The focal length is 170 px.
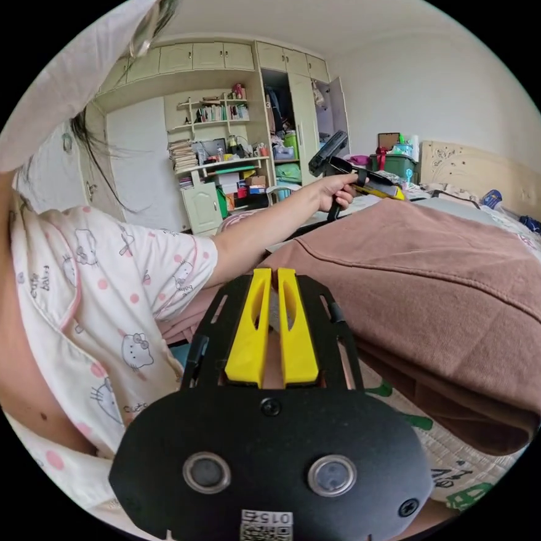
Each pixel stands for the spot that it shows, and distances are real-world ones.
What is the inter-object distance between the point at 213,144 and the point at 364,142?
2.29 metres

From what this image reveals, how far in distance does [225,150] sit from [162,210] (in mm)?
1366

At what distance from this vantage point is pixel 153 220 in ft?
7.89

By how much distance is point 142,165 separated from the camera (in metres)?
2.01

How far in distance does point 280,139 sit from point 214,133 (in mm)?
1067

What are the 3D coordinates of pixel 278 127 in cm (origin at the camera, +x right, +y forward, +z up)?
(11.7, 213.3, 217.9)

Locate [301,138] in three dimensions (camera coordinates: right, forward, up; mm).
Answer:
(466, 2210, 2017)

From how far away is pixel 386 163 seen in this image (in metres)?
1.65

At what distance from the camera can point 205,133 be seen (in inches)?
85.00

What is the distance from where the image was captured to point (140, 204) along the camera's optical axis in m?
2.21

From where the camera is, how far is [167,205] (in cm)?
242.3

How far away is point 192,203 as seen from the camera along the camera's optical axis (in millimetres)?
2040

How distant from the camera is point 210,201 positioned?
2135 millimetres

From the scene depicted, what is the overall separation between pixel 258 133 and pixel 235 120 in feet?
1.57

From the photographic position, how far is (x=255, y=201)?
2.48 metres

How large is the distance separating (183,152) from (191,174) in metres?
0.32

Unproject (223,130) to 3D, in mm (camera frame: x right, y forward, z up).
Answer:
(-768, 2235, 2272)

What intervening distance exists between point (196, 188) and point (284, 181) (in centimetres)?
130.6
